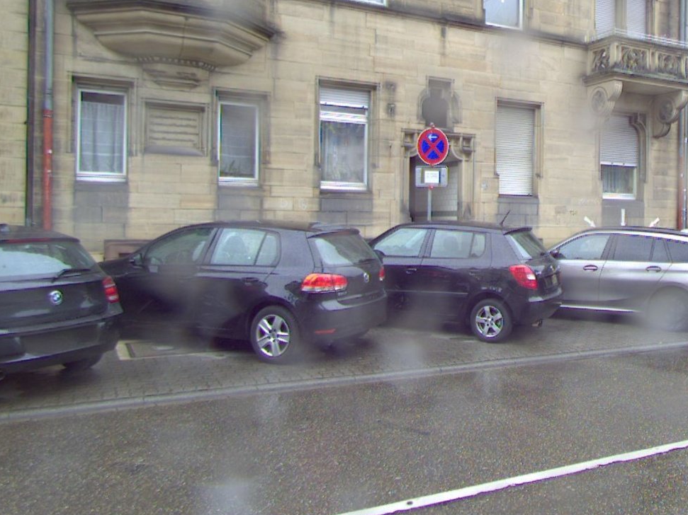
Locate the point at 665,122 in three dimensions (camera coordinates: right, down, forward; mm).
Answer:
(8466, -3422, 17172)

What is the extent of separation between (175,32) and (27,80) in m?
2.45

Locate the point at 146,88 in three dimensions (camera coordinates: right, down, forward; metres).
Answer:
(-3.40, -2.88, 13.07)

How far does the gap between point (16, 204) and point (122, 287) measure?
641 centimetres

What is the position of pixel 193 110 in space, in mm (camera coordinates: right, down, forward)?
(-2701, -2623, 13514)

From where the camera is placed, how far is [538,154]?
52.7 ft

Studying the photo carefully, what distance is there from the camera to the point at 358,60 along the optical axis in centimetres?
1432

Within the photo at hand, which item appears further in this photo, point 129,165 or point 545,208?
point 545,208

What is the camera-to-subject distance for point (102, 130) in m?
13.2

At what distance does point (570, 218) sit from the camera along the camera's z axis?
16.4 m

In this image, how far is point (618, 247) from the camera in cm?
1014

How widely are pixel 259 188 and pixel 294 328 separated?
642 centimetres

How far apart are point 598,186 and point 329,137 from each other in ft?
22.7

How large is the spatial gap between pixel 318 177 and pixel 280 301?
22.7 ft

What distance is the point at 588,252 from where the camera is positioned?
11.9m

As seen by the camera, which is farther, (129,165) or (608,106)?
(608,106)

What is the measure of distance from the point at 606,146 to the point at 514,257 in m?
9.68

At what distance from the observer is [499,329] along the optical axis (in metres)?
8.86

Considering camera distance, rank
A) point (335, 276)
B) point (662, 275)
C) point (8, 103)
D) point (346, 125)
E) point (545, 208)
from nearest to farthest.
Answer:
point (335, 276) < point (662, 275) < point (8, 103) < point (346, 125) < point (545, 208)

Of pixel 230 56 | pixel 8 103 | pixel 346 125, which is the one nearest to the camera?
pixel 8 103

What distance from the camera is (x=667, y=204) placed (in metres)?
17.5

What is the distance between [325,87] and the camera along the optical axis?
14.4m

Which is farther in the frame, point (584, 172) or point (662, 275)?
point (584, 172)
